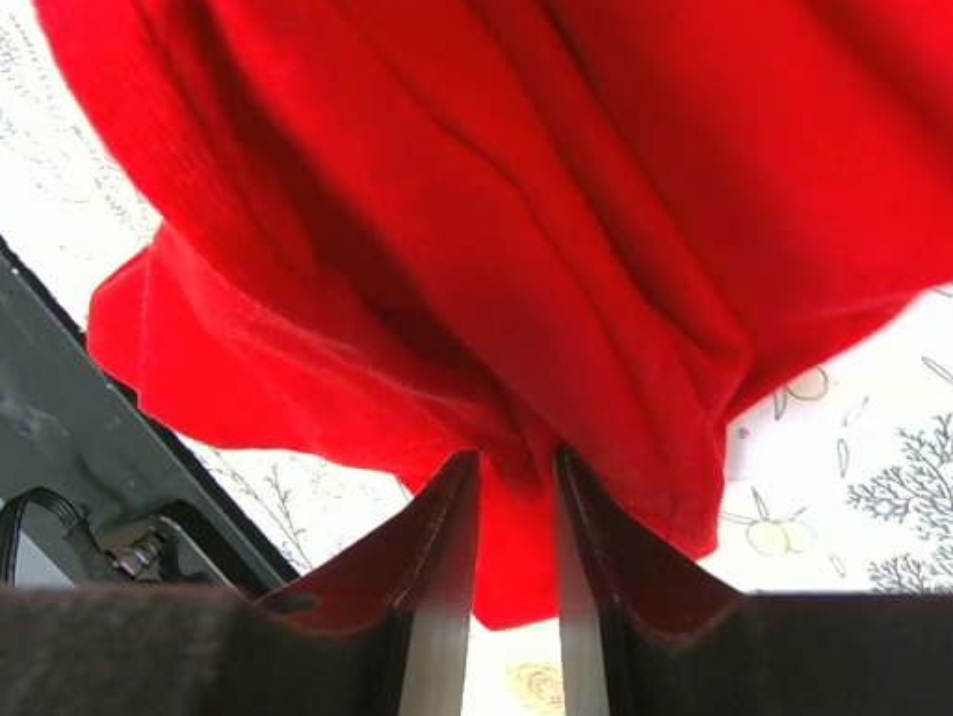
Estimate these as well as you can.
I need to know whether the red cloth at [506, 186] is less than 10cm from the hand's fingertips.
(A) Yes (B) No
A
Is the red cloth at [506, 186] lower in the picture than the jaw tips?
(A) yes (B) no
B
